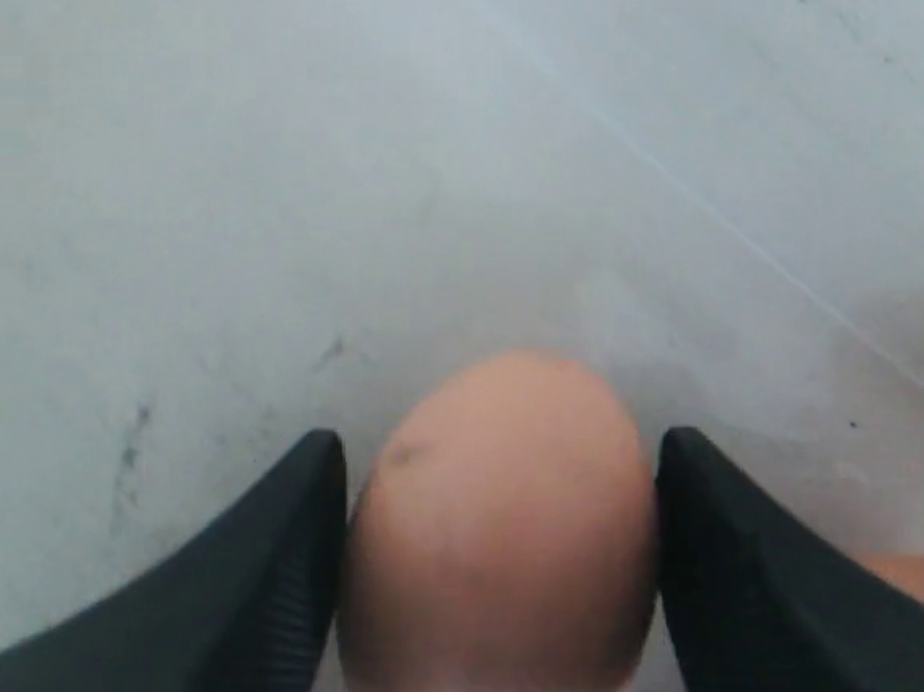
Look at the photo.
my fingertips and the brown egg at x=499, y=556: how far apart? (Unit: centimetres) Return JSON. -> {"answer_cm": 2.3}
